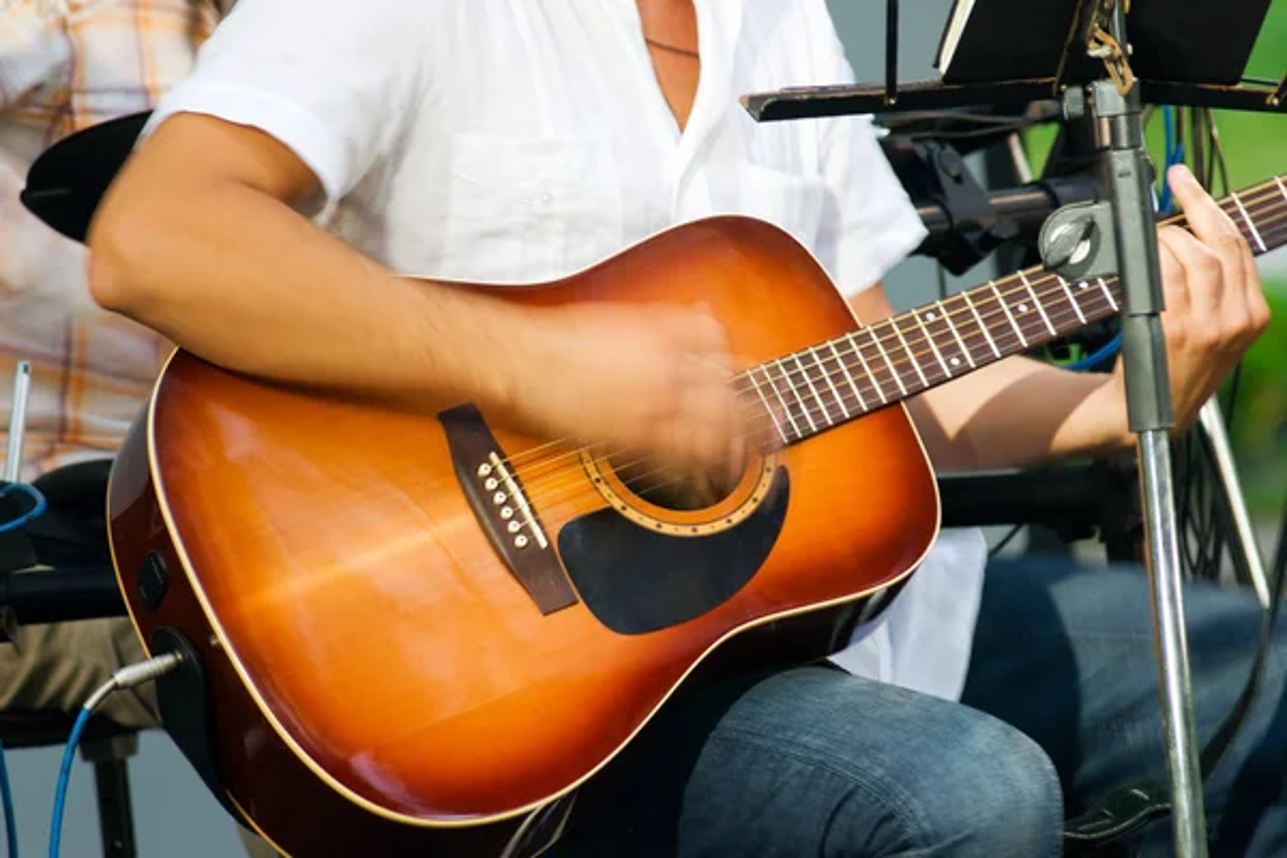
the guitar bridge @ column 505, row 509 major axis length	0.16 m
